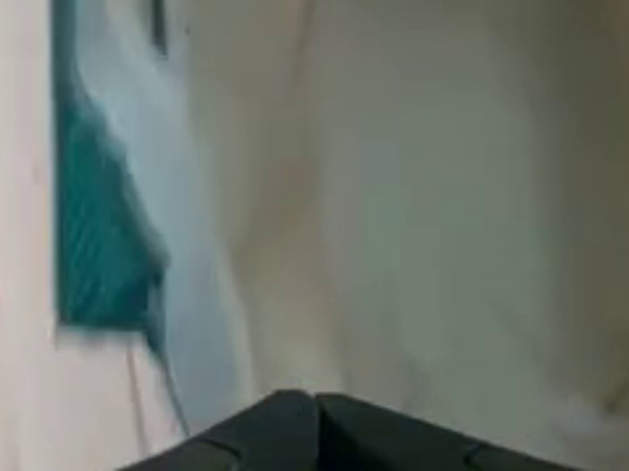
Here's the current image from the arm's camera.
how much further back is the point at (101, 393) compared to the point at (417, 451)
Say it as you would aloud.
Seven inches
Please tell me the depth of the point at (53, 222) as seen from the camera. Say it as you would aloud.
Eleven inches
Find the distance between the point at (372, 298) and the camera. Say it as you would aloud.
Nine inches
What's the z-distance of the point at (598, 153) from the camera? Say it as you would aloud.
Nine inches
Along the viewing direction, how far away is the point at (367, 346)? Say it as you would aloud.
Nine inches
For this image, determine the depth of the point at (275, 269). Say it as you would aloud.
Ten inches
